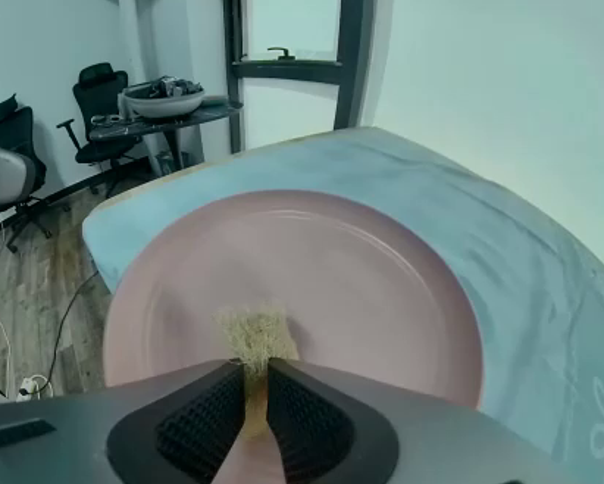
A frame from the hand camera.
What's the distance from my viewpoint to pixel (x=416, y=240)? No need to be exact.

199 millimetres

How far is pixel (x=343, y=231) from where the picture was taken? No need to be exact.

224 millimetres

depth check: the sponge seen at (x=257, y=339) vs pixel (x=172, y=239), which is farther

pixel (x=172, y=239)

